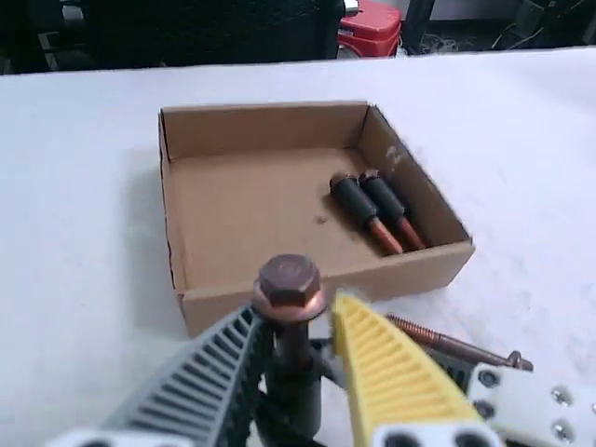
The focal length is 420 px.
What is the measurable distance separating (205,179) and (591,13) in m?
1.857

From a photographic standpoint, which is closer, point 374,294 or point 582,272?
point 374,294

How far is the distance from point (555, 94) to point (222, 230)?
385mm

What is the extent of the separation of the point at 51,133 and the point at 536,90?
0.459 m

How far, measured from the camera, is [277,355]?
125mm

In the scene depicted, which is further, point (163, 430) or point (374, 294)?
point (374, 294)

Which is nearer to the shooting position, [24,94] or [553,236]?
[553,236]

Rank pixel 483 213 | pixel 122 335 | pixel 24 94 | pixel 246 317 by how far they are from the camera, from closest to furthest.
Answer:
1. pixel 246 317
2. pixel 122 335
3. pixel 483 213
4. pixel 24 94

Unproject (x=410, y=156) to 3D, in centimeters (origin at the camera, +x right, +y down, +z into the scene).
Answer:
(7.3, -4.4, 27.9)

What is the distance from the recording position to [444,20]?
71.16 inches

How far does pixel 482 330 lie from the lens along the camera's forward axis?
239 millimetres

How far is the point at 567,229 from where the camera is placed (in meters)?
0.301

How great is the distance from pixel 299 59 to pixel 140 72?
0.457m

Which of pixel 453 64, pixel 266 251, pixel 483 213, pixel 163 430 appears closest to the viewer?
pixel 163 430

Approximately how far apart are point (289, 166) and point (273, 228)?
6.5 centimetres

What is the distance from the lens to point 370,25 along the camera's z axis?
115.8 cm

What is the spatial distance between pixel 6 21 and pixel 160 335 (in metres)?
1.201

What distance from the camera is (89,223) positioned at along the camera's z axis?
271mm

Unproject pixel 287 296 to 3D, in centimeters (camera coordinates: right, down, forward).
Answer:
(-0.3, 1.9, 11.2)

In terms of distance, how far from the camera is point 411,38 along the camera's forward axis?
160.8cm

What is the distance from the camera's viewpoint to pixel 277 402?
0.433 ft

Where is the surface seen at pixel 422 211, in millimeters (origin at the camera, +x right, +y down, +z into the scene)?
(78, -8, 269)

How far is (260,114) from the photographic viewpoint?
30.3 cm
